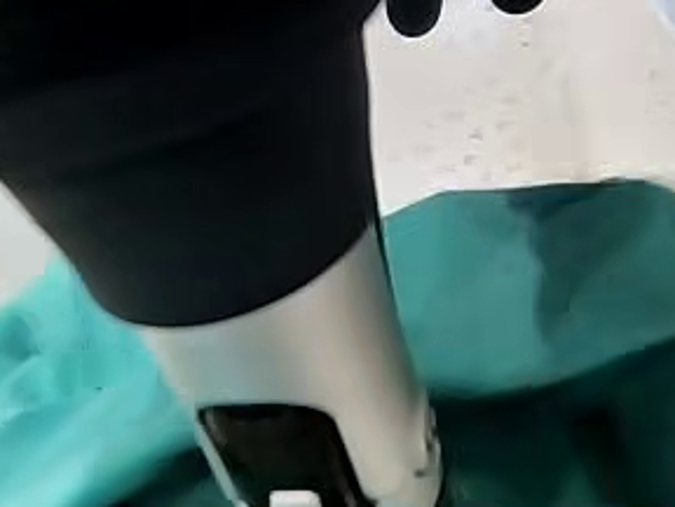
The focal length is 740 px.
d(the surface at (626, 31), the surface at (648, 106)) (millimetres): 25
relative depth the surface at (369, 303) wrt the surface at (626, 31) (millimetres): -162
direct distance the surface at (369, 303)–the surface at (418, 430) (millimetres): 22
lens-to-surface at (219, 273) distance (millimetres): 61
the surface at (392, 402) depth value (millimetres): 79
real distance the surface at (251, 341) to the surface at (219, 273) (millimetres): 8
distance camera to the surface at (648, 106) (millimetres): 235
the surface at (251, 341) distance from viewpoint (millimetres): 66
